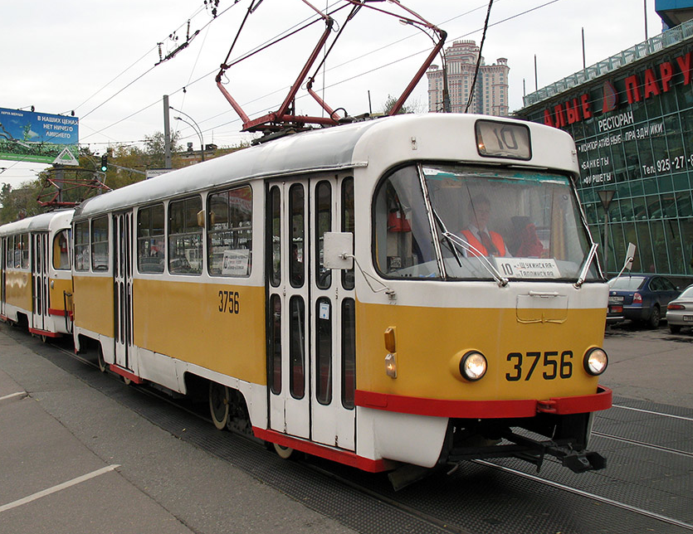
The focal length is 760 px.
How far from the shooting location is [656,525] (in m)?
5.21

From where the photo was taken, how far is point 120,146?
6033 centimetres

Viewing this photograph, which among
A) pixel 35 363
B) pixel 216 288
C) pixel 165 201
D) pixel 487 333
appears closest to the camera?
pixel 487 333

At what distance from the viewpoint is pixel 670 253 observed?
101 feet

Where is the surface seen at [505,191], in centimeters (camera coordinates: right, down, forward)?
(118, -56, 564)

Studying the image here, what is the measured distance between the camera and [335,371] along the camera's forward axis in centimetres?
582

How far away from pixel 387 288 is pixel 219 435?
3590 mm

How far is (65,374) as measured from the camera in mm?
12835

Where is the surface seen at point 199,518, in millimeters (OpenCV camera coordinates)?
(-1063, 1822, 5531)

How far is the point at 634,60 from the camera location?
99.7 feet

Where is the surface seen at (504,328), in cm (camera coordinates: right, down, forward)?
(108, 42, 519)

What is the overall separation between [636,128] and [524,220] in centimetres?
2862

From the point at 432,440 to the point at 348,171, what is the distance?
6.74ft

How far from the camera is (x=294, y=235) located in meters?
6.26

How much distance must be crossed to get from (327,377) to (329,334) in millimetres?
334

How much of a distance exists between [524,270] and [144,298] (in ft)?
18.3

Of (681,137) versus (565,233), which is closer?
(565,233)

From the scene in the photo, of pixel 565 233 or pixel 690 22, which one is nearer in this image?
pixel 565 233

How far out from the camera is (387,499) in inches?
228

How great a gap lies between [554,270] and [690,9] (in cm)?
4312

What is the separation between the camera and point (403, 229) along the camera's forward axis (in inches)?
214

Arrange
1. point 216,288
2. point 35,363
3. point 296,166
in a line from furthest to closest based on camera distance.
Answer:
point 35,363 > point 216,288 > point 296,166

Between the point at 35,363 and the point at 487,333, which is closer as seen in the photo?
the point at 487,333
